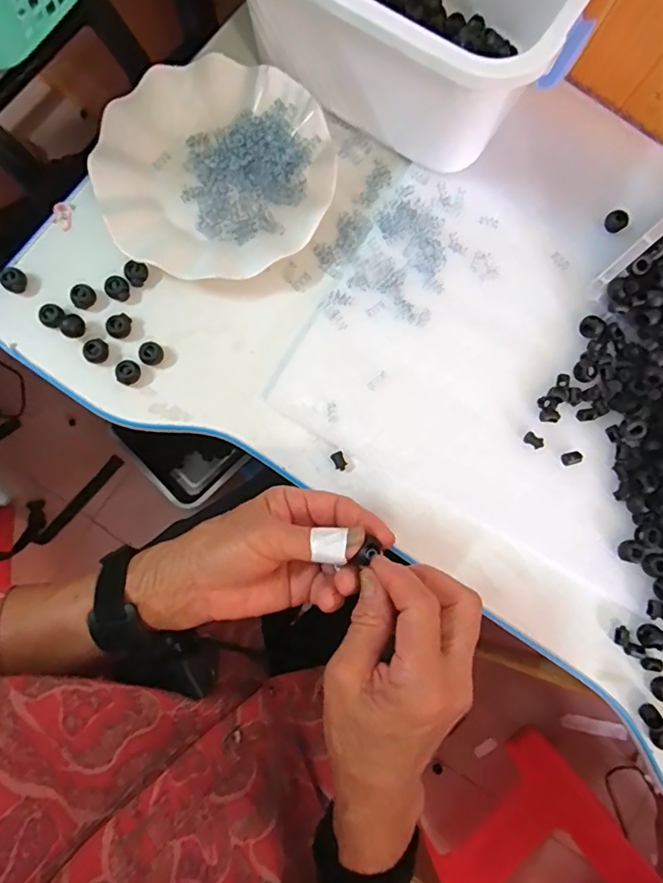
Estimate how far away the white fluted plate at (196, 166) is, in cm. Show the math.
Edge pixels: (87, 166), (336, 166)
True size ~ 20.2 cm
Size in the image = 336 - 87 = 249 px
Focal length ~ 510 px
Distance from the camera = focal length * true size / size in the image = 510 * 20.2 / 249 = 41.4 cm
